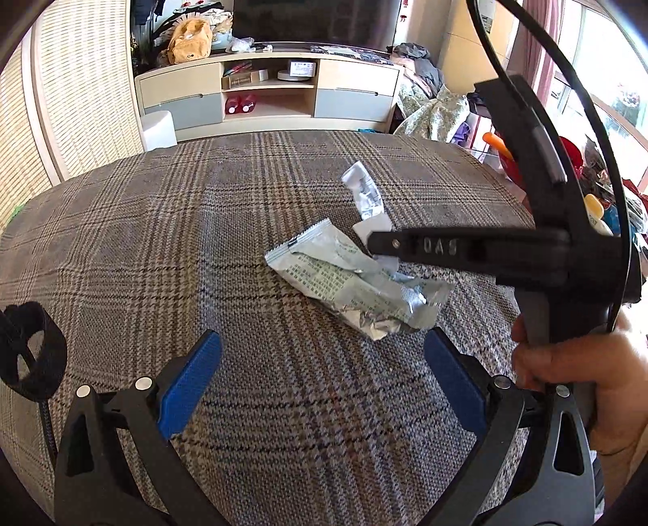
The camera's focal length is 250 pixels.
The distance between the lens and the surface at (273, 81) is 1110 mm.
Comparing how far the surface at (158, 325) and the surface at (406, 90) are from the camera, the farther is the surface at (406, 90).
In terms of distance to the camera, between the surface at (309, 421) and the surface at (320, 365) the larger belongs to the surface at (320, 365).
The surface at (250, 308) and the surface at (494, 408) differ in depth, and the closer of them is the surface at (494, 408).
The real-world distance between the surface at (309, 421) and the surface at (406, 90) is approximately 1656 mm.
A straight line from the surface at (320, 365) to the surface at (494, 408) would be 109 mm long.
